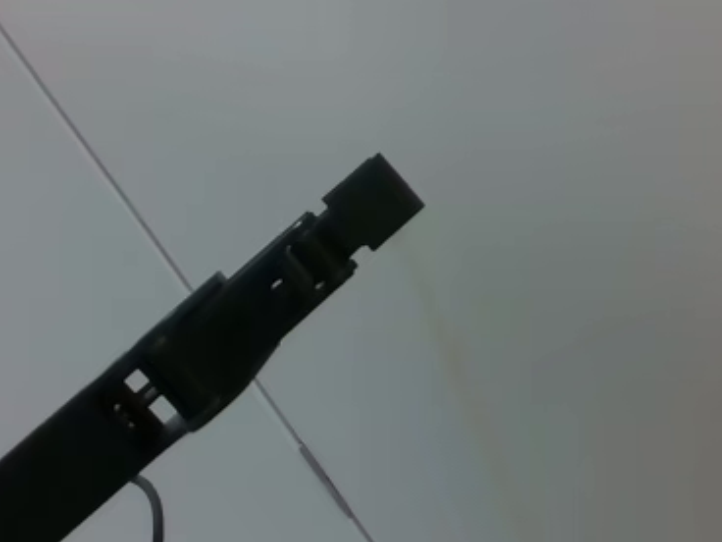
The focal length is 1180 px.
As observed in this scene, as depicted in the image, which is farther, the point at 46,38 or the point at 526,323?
the point at 46,38

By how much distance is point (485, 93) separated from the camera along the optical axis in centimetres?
51.2

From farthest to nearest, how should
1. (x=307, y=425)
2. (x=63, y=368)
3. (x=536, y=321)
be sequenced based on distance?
(x=63, y=368) > (x=307, y=425) > (x=536, y=321)

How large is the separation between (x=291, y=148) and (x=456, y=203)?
0.09 metres

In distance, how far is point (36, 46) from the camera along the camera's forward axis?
656mm

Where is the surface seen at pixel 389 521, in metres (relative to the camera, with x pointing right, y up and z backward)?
(0.015, -0.134, -0.634)

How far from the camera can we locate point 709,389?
502mm

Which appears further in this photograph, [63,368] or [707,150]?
[63,368]

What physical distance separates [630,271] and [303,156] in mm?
172

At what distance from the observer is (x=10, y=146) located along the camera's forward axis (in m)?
0.70

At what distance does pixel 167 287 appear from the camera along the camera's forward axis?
0.66m

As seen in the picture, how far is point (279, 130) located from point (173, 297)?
0.436 feet

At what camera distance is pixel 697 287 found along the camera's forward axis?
0.49 meters

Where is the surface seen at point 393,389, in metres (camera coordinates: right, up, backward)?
(0.016, -0.060, -0.600)

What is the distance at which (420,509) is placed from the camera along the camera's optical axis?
619 millimetres

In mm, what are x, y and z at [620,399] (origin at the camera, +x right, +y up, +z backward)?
(116, -58, -528)

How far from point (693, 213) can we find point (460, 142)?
10.9 centimetres

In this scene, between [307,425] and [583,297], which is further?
[307,425]

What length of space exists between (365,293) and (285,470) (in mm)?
133

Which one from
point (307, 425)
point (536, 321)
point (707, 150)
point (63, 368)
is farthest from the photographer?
point (63, 368)

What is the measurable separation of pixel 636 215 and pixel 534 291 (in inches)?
2.50

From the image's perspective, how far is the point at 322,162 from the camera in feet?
1.88

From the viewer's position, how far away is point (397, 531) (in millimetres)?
633
